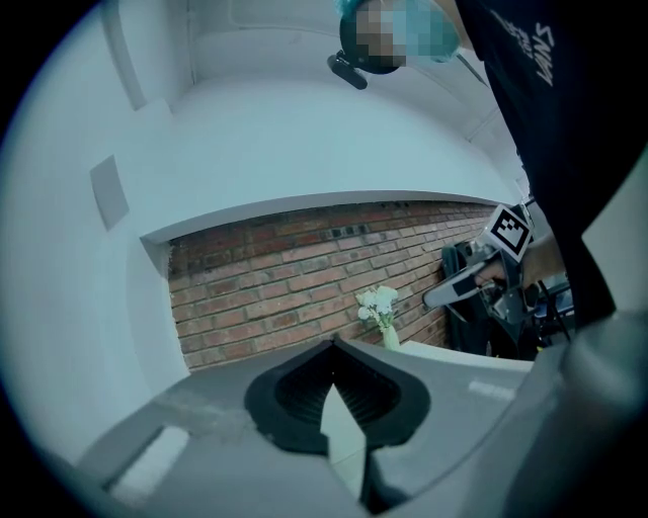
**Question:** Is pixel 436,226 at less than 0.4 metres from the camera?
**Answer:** No.

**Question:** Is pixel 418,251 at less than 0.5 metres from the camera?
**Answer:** No.

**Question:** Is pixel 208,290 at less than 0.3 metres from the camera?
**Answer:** No.

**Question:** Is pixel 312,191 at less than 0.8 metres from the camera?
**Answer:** Yes.

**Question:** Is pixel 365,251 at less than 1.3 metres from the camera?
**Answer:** Yes.

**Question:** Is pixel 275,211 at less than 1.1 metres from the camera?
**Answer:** Yes.

